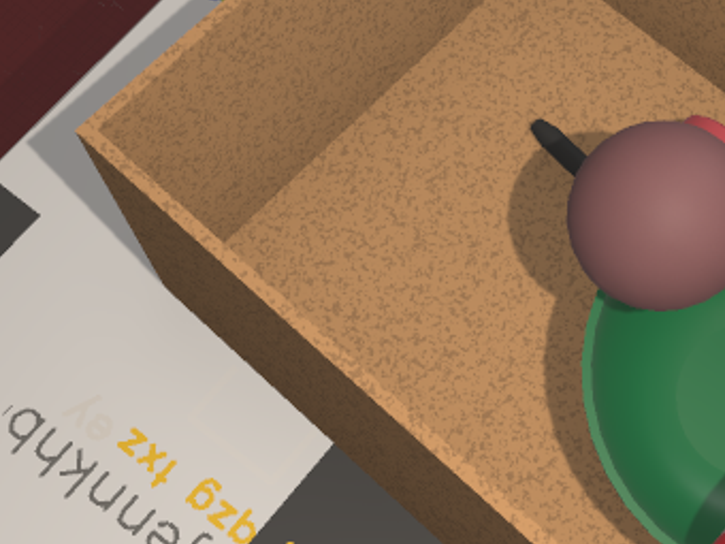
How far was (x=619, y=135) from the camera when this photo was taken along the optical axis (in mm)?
448

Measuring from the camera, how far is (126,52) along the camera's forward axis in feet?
2.00

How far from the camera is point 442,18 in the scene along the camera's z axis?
58.3cm

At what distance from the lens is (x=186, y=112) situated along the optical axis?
0.49 meters

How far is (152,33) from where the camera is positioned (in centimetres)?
61.2

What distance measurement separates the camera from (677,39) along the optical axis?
1.878 feet
